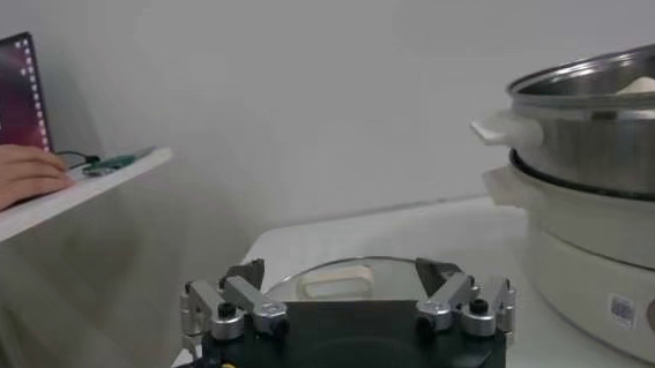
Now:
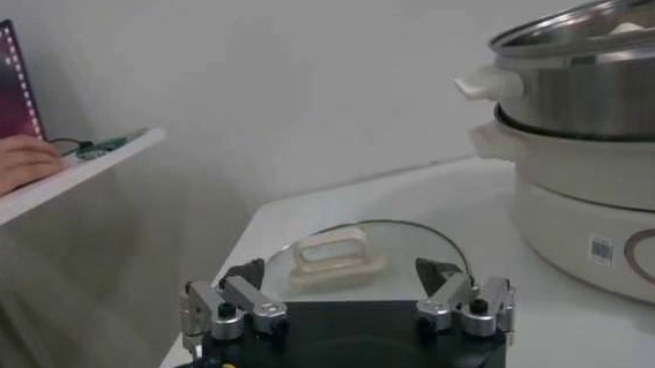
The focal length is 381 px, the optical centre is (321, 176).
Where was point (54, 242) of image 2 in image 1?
[49, 255]
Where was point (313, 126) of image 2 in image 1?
[321, 155]
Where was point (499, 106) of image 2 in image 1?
[515, 152]
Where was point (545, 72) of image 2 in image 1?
[565, 123]
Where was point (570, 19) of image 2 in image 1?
[589, 68]
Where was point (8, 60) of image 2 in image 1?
[23, 71]
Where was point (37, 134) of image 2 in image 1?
[44, 145]
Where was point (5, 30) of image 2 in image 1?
[23, 42]
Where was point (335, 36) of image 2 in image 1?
[349, 68]
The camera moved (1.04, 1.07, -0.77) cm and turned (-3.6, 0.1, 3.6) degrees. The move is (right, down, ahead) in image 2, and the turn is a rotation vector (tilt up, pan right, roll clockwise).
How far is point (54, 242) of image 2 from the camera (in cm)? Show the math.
Match in image 1: (49, 255)
Lens distortion: small
With the camera's turn undone = (49, 255) rotated by (3.6, -0.1, -3.6) degrees = (56, 247)
Disparity in y = 247 - 242 = 5 px, too small to triangulate
Depth by eye: about 90.2 cm
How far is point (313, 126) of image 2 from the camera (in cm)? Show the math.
Match in image 1: (321, 155)
Lens distortion: small
With the camera's turn undone = (321, 155) rotated by (3.6, -0.1, -3.6) degrees = (318, 131)
Disparity in x = 318 - 313 = 5 px, too small to triangulate
Depth by eye: about 71.2 cm
